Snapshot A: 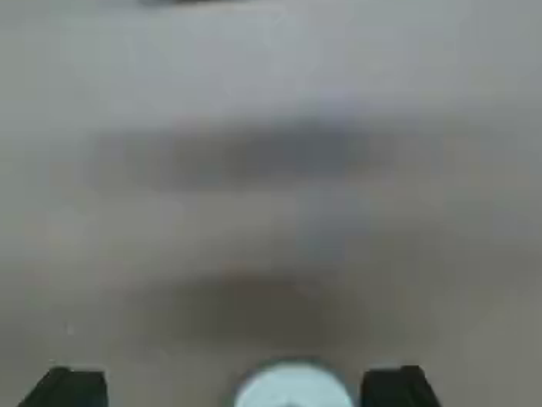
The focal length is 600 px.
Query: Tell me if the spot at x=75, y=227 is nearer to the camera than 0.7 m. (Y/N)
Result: Y
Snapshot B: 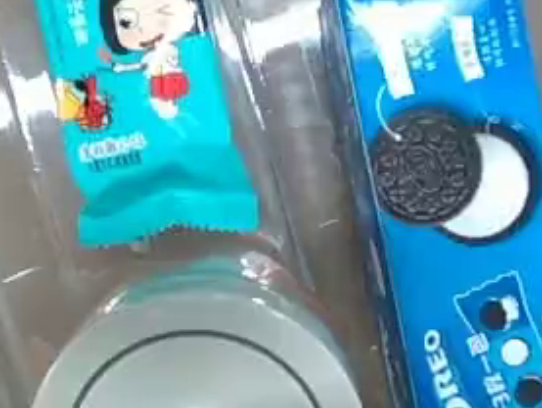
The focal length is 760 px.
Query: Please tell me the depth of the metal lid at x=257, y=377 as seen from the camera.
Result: 0.161 m
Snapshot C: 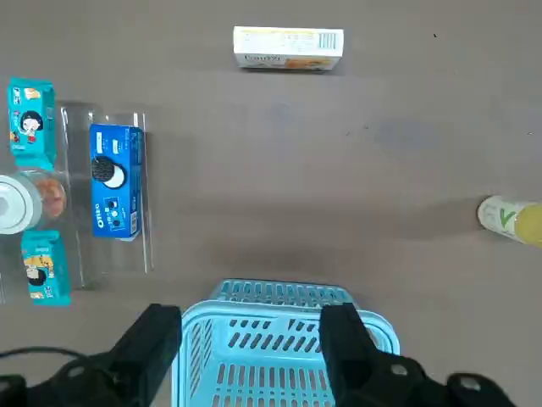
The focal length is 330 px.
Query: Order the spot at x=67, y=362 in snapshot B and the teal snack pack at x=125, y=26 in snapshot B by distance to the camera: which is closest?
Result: The spot at x=67, y=362 in snapshot B
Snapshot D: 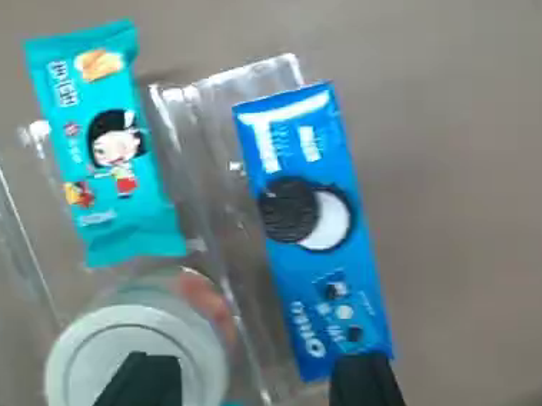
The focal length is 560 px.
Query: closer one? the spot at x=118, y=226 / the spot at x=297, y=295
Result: The spot at x=118, y=226
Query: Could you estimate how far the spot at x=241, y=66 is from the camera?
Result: 0.394 m
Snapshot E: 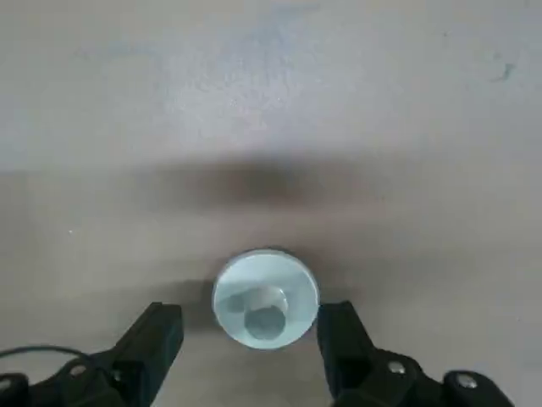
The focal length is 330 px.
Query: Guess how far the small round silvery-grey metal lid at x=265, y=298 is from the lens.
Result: 0.185 m
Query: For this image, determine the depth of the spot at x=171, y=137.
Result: 0.176 m
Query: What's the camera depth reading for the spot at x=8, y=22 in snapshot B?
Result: 0.327 m
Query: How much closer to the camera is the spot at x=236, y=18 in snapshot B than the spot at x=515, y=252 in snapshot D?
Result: 0.084 m
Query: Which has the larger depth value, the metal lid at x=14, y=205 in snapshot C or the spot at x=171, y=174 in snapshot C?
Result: The spot at x=171, y=174 in snapshot C
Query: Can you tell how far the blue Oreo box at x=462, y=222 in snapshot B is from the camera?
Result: 0.258 m
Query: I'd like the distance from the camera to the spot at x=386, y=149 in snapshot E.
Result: 0.179 m
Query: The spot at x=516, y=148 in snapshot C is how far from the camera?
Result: 0.587 m
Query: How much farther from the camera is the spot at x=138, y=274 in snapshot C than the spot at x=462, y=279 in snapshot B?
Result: 0.360 m
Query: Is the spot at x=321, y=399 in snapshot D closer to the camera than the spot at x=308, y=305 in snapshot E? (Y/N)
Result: N
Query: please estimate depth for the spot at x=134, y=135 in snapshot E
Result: 0.175 m
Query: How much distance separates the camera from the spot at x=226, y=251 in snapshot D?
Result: 0.414 m
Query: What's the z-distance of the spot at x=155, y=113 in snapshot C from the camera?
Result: 0.568 m
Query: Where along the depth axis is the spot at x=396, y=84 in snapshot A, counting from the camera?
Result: 0.274 m
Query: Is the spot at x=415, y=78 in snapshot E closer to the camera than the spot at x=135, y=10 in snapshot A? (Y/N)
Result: Y
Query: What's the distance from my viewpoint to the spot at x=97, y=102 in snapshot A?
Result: 0.276 m
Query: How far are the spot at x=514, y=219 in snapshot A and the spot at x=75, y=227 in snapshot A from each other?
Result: 0.212 m
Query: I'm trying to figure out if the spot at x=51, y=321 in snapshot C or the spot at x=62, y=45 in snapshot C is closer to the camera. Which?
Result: The spot at x=62, y=45 in snapshot C
